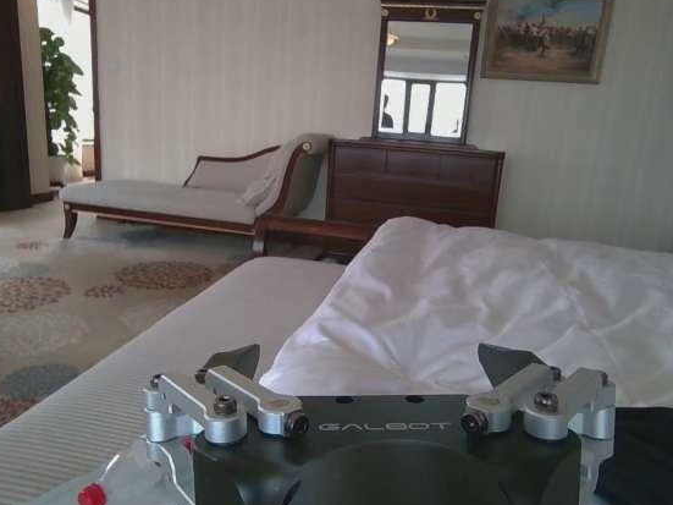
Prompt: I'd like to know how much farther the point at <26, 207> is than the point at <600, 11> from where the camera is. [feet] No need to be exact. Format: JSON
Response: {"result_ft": 4}

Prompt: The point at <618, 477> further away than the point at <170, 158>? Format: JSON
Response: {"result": false}

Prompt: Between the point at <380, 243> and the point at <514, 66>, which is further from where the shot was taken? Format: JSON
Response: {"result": "point at <514, 66>"}

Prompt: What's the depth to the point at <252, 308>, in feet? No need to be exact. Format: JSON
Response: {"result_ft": 4}

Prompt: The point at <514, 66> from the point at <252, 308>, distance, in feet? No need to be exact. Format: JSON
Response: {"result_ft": 10}

